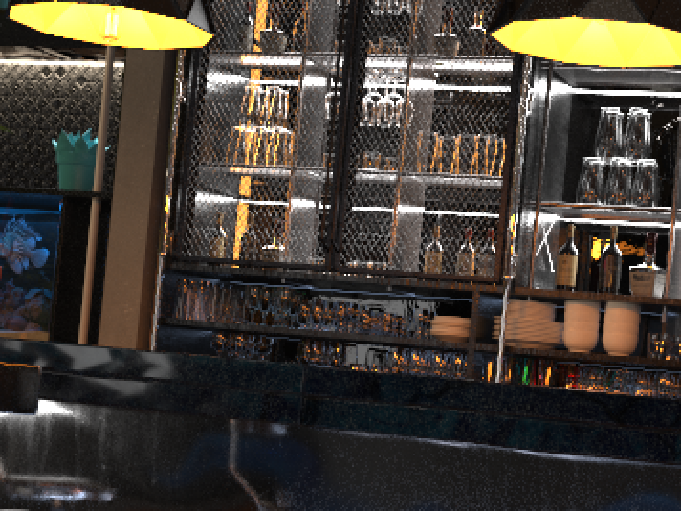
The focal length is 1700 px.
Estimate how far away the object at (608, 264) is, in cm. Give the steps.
Opposite edges: (613, 227), (609, 294)
True size ≈ 27.4 cm
Size in pixels = √((613 - 609)² + (294 - 227)²) = 67 px
Distance from the camera = focal length · true size / size in pixels = 1700 · 27.4 / 67 = 695.2 cm
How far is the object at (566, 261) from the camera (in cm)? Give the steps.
Opposite edges: (569, 223), (565, 290)
True size ≈ 27.9 cm
Size in pixels = √((569 - 565)² + (290 - 223)²) = 67 px
Distance from the camera = focal length · true size / size in pixels = 1700 · 27.9 / 67 = 707.9 cm
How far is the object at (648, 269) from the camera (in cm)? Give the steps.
Opposite edges: (649, 234), (649, 298)
True size ≈ 26.1 cm
Size in pixels = 298 - 234 = 64 px
Distance from the camera = focal length · true size / size in pixels = 1700 · 26.1 / 64 = 693.3 cm
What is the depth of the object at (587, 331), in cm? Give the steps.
Opposite edges: (562, 328), (639, 328)
True size ≈ 31.2 cm
Size in pixels = 639 - 562 = 77 px
Distance from the camera = focal length · true size / size in pixels = 1700 · 31.2 / 77 = 688.8 cm
